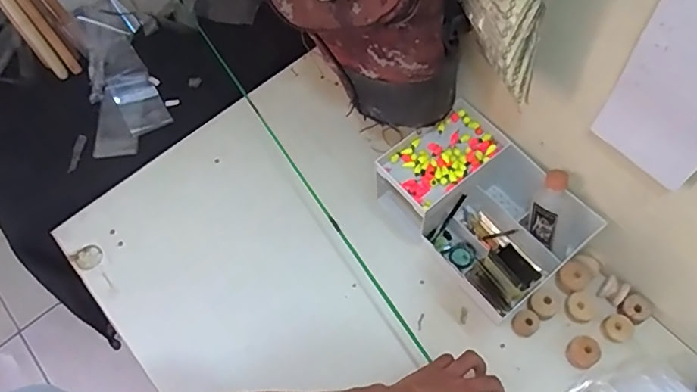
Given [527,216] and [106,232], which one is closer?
[527,216]

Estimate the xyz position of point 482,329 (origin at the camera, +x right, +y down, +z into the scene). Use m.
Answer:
(0.161, 0.161, 0.647)

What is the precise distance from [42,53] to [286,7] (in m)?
0.507

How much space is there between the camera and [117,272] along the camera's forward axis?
709 millimetres

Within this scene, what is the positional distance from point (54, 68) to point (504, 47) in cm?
68.9

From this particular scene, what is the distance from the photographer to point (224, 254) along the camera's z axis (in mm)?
718

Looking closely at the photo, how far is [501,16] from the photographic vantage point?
1.426ft

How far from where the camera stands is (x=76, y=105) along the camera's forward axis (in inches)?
31.67

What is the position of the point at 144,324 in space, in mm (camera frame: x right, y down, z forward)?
(-256, 161, 676)

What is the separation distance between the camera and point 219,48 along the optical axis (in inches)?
33.08

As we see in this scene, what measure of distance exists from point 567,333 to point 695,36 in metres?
0.386

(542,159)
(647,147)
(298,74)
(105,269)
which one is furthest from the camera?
(298,74)

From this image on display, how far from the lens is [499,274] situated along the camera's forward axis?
65.6 centimetres

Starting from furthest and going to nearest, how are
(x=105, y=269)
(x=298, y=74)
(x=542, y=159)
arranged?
(x=298, y=74)
(x=105, y=269)
(x=542, y=159)

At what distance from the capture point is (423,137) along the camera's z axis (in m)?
0.670

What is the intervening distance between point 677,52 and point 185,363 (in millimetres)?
599

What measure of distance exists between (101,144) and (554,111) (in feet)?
1.980

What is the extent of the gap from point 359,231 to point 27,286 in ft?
4.005

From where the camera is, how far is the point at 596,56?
1.543ft

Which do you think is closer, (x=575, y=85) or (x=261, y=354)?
(x=575, y=85)

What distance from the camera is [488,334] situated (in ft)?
2.115

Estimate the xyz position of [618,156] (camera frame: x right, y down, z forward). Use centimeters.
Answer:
(27.0, -4.0, 53.9)

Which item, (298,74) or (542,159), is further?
(298,74)
